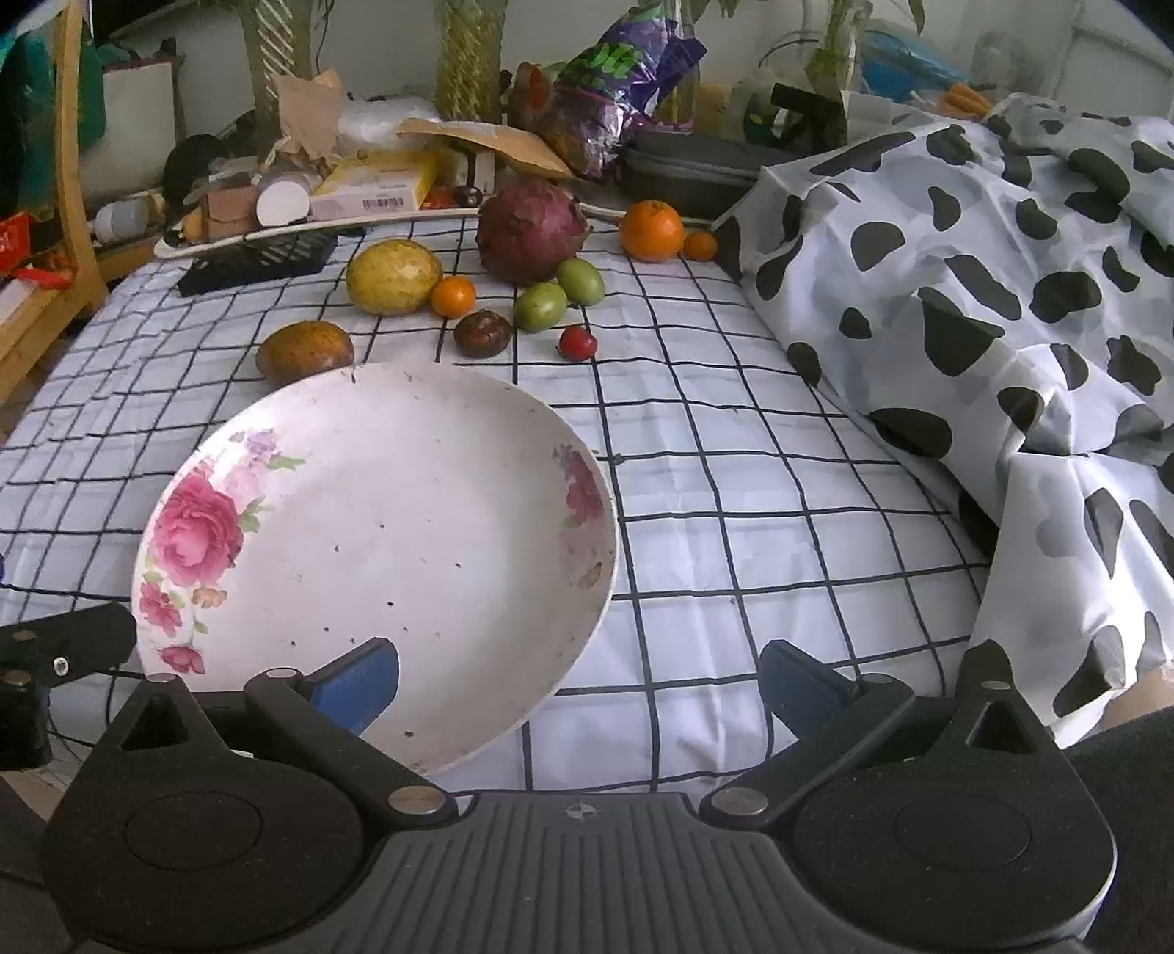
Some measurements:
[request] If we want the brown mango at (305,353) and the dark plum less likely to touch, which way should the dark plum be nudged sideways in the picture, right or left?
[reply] right
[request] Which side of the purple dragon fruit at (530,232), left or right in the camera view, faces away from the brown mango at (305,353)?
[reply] right
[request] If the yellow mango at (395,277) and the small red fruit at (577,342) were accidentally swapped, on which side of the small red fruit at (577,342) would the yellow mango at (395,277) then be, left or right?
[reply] right
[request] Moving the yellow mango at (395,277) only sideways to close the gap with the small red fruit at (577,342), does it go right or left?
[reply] right
